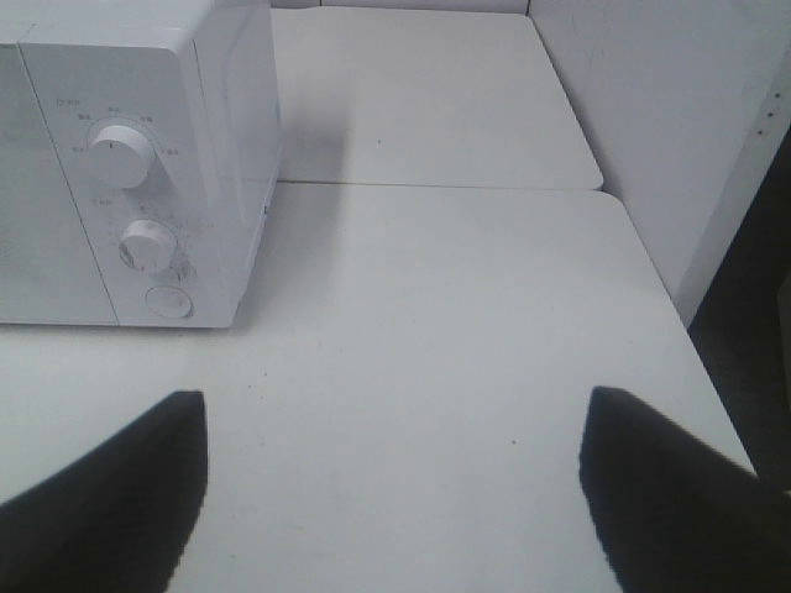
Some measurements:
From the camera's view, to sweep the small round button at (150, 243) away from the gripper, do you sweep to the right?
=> no
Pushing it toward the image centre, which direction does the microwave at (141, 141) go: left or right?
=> right
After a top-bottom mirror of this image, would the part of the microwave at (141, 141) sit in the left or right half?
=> left
